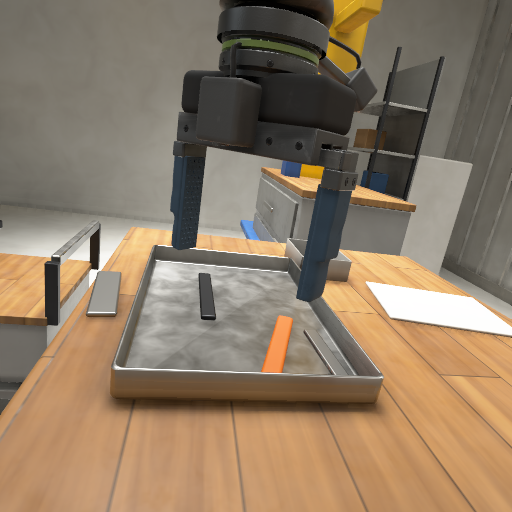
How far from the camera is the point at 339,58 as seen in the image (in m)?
2.52

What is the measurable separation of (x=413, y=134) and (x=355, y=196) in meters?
2.03

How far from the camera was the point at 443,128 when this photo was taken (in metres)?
5.02

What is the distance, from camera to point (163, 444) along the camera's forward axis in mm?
404

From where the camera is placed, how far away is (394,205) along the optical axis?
1.99m

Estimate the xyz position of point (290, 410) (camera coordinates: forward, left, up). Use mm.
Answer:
(487, -45, -201)

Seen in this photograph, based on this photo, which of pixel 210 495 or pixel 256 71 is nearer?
pixel 256 71

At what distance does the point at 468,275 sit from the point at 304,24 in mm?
4887

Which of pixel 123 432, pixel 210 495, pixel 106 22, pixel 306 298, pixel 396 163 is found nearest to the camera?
pixel 306 298

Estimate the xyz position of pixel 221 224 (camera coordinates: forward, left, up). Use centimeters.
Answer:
(499.0, 45.9, 41.9)

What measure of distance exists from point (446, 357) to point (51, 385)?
2.119 feet

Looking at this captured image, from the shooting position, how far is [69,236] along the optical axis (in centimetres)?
375.7

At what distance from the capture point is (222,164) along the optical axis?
15.584 ft

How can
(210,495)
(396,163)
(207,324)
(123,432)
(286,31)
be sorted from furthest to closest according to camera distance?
(396,163) → (207,324) → (123,432) → (210,495) → (286,31)

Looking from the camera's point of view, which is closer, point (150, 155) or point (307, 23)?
point (307, 23)

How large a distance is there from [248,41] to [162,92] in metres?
4.68

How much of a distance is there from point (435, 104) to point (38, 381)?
5.58 metres

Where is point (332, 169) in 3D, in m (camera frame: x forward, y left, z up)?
(0.213, -0.043, 0.049)

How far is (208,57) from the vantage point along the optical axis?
4.35m

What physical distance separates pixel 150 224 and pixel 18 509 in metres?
4.56

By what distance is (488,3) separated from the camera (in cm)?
460.9

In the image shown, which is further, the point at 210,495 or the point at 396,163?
the point at 396,163

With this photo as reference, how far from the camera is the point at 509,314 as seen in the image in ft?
11.59
